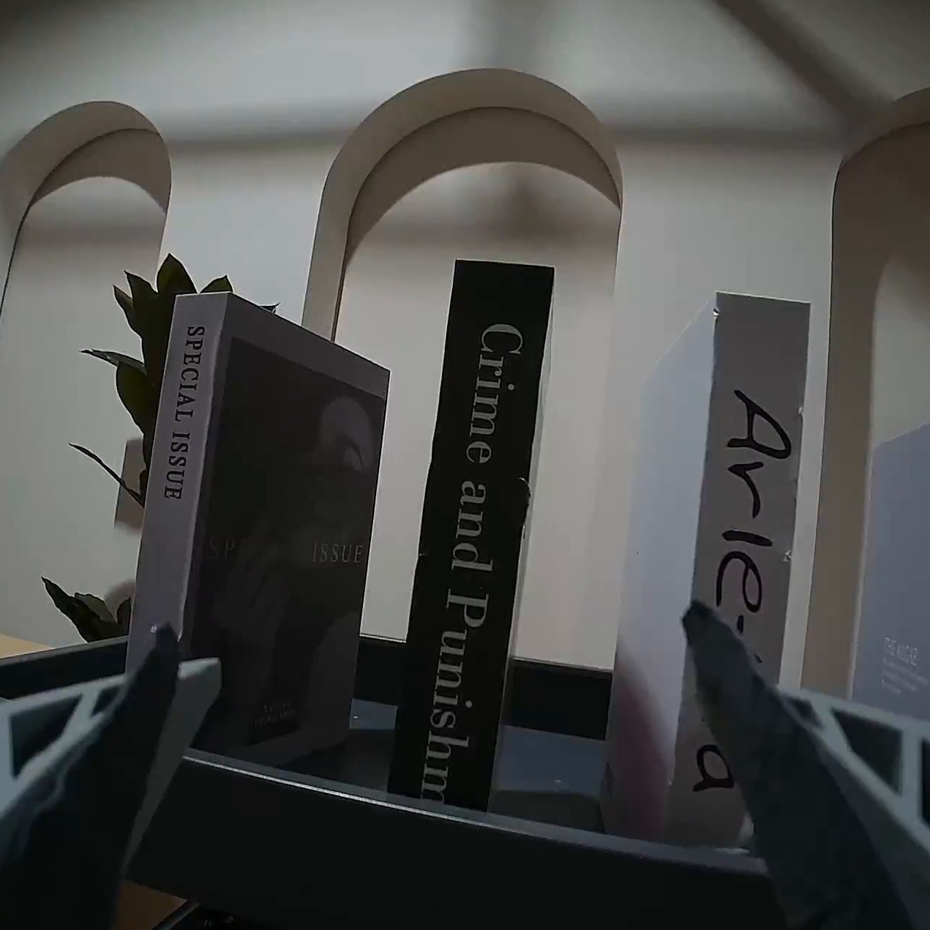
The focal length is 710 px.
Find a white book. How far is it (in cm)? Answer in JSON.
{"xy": [721, 407], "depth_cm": 28.2}
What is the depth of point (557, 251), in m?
1.916
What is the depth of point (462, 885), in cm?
24.7
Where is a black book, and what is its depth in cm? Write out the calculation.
Location: (461, 619)
Endpoints: (421, 527), (522, 539)
Size in the image = sqrt((522 - 421)^2 + (539 - 527)^2) = 102 px
True size ≈ 4.0 cm
Depth = focal length * true size / size in the image = 710 * 4.0 / 102 = 27.8 cm
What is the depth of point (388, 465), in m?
1.971
